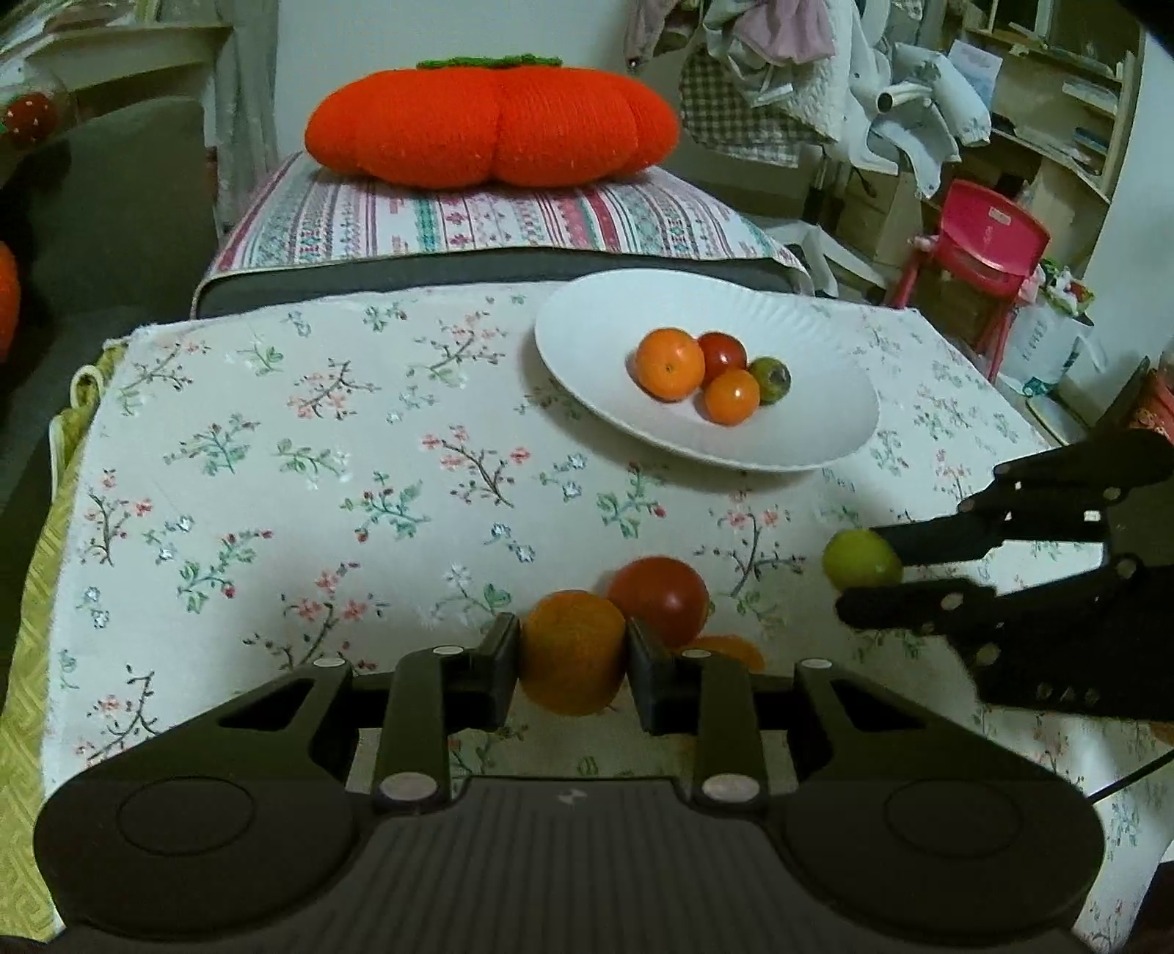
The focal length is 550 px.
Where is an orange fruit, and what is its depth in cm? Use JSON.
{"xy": [572, 654], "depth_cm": 13.9}
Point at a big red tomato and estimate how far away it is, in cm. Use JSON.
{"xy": [658, 591], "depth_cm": 19.7}
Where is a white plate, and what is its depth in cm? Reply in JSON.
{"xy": [593, 323], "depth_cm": 33.1}
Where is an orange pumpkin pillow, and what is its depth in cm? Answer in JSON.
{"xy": [454, 127], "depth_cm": 34.2}
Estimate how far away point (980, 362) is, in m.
1.231
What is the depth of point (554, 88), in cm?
35.7
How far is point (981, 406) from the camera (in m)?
0.410
